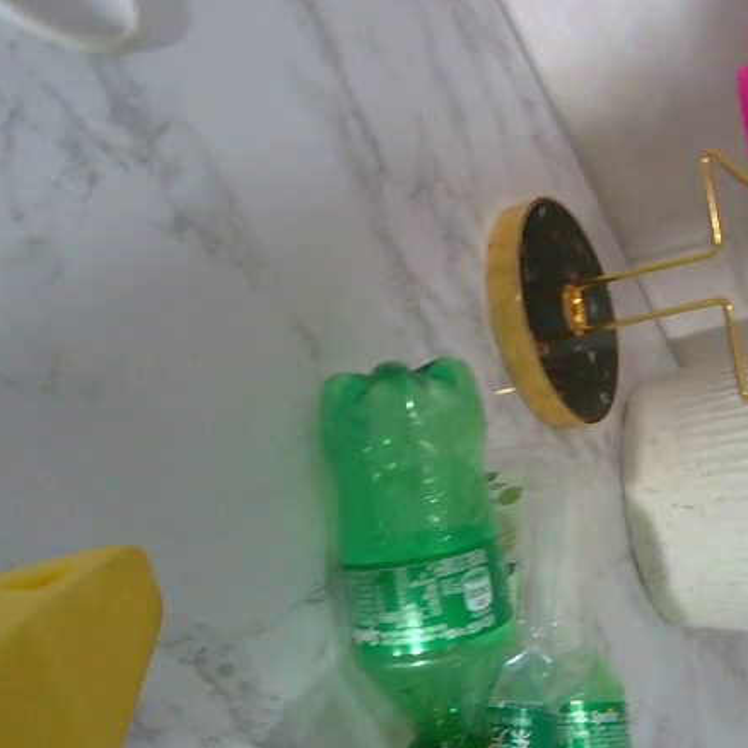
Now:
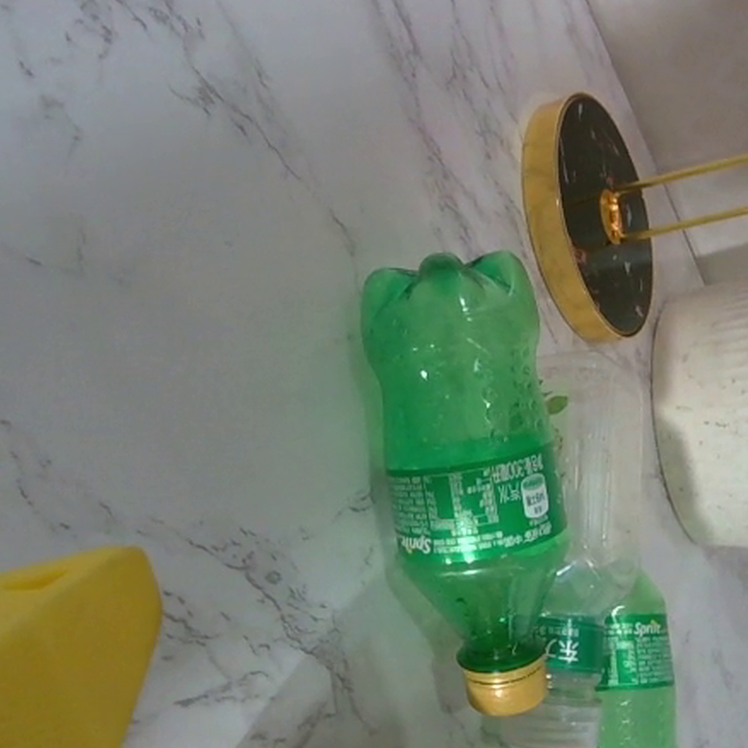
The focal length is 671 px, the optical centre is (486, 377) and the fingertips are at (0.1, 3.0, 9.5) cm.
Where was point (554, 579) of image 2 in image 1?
[502, 669]
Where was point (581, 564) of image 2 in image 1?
[532, 653]
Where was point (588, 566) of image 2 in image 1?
[539, 654]
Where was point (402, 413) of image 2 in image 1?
[356, 509]
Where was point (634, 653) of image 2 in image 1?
[590, 742]
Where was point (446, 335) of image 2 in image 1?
[396, 436]
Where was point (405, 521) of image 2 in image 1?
[355, 613]
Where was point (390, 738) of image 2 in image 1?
out of view
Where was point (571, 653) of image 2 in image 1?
[523, 743]
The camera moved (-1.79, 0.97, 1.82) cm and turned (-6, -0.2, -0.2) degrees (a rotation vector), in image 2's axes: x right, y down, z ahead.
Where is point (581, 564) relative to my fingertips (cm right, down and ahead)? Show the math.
Same point in image 1: (532, 653)
Lens distortion: small
Corrected for the turn = (532, 653) rotated by (6, 0.2, 0.2) degrees = (532, 574)
Disparity in x = 532 − 581 = -49 px
Pixels from centre = 532 − 486 = 46 px
Depth = (focal length × move right − pixels from centre × move ahead) ÷ disparity = (671 × (-1.79) − 46 × 1.82) ÷ (-49) = (-1201.09 − 83.72) ÷ (-49) = -1284.81 ÷ (-49) = 26.2 cm
Right of the camera = (x − centre x) × depth ÷ focal length = (581 − 486) × 26.2 ÷ 671 = 3.7 cm
Down from the camera = (y − centre y) × depth ÷ focal length = (564 − 377) × 26.2 ÷ 671 = 7.3 cm
From the fingertips = (right, down, depth) − fingertips = (3.7, 7.3, 26.2) − (0.1, 3.0, 9.5) = (3.6, 4.3, 16.7) cm
If I closed now, would that point be between the fingertips? no
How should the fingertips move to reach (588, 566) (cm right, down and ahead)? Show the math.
Same point in image 1: (539, 654)
Lens distortion: small
Corrected for the turn = (539, 654) rotated by (6, 0.2, 0.2) degrees = (539, 575)
Disparity in x = 539 − 588 = -49 px
Pixels from centre = 539 − 486 = 53 px
Depth = (focal length × move right − pixels from centre × move ahead) ÷ disparity = (671 × (-1.79) − 53 × 1.82) ÷ (-49) = (-1201.09 − 96.46) ÷ (-49) = -1297.55 ÷ (-49) = 26.5 cm
Right of the camera = (x − centre x) × depth ÷ focal length = (588 − 486) × 26.5 ÷ 671 = 4.0 cm
Down from the camera = (y − centre y) × depth ÷ focal length = (566 − 377) × 26.5 ÷ 671 = 7.5 cm
From the fingertips = (right, down, depth) − fingertips = (4.0, 7.5, 26.5) − (0.1, 3.0, 9.5) = (3.9, 4.5, 17.0) cm
If I closed now, would that point be between the fingertips? no
